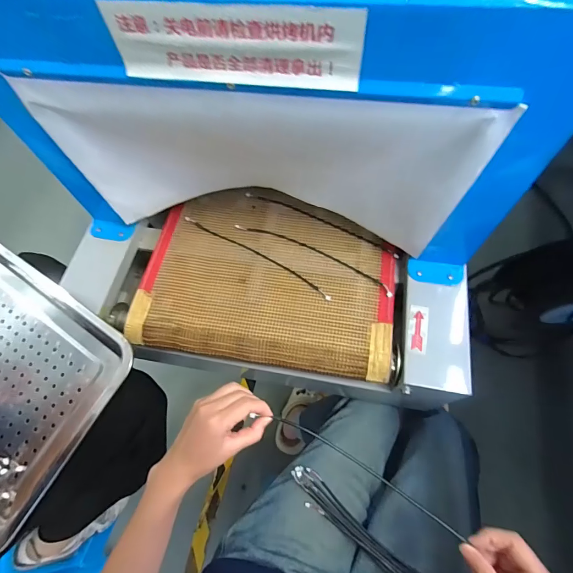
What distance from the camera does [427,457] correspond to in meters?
0.523

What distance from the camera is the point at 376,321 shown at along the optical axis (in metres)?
0.494

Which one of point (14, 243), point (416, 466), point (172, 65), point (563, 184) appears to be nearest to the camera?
point (172, 65)

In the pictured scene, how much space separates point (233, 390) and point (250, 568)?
0.751 feet

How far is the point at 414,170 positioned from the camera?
1.307ft

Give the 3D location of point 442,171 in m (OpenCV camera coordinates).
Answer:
(0.171, -0.126, 0.374)

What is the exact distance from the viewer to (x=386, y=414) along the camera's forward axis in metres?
0.583

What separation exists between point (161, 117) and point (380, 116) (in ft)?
0.886

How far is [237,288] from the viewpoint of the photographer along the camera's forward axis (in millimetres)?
533

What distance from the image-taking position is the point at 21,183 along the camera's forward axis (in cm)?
171.1

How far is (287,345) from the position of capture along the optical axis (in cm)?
49.4

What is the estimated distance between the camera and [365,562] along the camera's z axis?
0.455m

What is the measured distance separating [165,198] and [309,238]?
0.243 meters

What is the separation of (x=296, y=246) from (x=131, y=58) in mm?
328

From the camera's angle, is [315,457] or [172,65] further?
[315,457]

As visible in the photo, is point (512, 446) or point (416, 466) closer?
point (416, 466)

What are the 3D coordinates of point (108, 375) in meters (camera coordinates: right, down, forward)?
(-0.238, 0.119, 0.457)

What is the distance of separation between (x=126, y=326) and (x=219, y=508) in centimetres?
66.7

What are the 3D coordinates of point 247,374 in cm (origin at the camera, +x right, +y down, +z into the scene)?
(-12.1, 27.2, 105.4)

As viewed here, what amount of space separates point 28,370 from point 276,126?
0.487 metres

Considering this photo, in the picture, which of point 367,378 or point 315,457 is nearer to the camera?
point 367,378

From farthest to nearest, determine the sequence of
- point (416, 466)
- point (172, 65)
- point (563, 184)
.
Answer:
point (563, 184), point (416, 466), point (172, 65)

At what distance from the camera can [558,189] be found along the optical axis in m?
1.127
